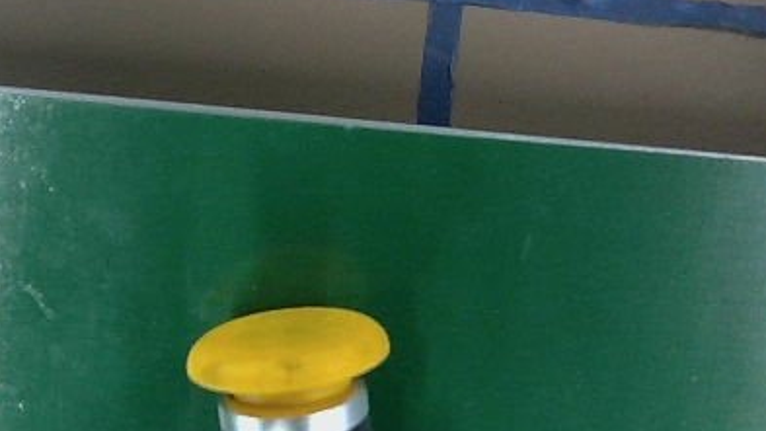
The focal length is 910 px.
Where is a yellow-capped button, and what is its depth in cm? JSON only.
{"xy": [291, 361], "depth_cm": 17.3}
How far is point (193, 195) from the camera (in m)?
0.193
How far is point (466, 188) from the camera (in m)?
0.197
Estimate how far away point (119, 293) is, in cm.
19.3
